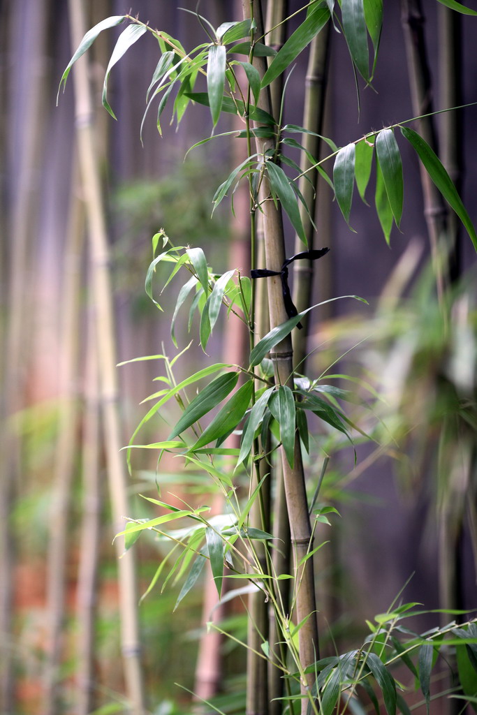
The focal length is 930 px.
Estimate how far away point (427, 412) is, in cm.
145.2
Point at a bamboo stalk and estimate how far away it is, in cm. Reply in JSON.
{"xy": [309, 186], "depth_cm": 115.8}
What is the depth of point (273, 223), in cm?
98.5
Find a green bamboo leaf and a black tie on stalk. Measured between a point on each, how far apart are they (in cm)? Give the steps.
Green bamboo leaf: pixel (391, 170), depth ≈ 92.1 cm
Black tie on stalk: pixel (285, 276), depth ≈ 98.5 cm
Difference in the image plane ≈ 14.3 cm
Depth difference = 98.5 − 92.1 = 6.4 cm
Distance = √(difference in the image plane² + depth difference²) = √(14.3² + 6.4²) = 15.7 cm
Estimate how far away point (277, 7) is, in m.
1.116
